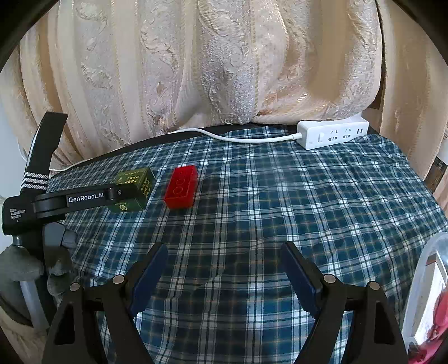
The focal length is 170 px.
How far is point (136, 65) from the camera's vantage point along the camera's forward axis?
9.83 inches

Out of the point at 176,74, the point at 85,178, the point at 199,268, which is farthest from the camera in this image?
the point at 85,178

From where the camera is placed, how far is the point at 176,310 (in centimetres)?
12.8

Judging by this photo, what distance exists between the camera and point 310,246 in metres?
0.153

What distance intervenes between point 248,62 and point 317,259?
28.3cm

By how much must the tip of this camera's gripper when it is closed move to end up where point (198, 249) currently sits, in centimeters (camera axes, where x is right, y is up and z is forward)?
(-2.9, -1.9, 4.4)

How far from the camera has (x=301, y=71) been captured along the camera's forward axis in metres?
0.258

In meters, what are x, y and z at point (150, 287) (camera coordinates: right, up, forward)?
(-0.040, -0.048, 0.076)

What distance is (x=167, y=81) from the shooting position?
0.283 meters

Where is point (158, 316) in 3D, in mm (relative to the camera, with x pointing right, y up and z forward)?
(-62, -112, 124)

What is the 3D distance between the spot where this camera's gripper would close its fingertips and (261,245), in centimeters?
5.0

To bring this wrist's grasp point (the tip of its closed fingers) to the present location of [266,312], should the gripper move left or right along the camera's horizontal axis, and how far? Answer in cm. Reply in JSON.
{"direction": "right", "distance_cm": 3.3}

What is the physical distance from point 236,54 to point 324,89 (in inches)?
6.35

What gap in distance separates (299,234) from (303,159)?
0.457ft

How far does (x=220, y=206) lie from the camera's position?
0.210m

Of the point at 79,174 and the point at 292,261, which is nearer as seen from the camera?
the point at 292,261

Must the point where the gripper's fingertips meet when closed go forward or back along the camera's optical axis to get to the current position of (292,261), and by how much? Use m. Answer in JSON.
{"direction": "back", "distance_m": 0.039}

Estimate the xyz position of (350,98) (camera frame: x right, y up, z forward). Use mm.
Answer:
(193, 152, 182)

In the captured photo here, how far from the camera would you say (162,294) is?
14.1cm

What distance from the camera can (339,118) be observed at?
9.37 inches

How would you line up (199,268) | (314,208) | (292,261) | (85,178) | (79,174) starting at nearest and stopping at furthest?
(292,261), (199,268), (314,208), (85,178), (79,174)

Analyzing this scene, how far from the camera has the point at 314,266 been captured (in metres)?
0.079

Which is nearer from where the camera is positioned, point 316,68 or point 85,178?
point 316,68

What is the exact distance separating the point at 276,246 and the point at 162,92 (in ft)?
1.164

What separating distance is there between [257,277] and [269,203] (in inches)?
3.54

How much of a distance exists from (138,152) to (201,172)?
212 millimetres

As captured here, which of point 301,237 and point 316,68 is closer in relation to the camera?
point 301,237
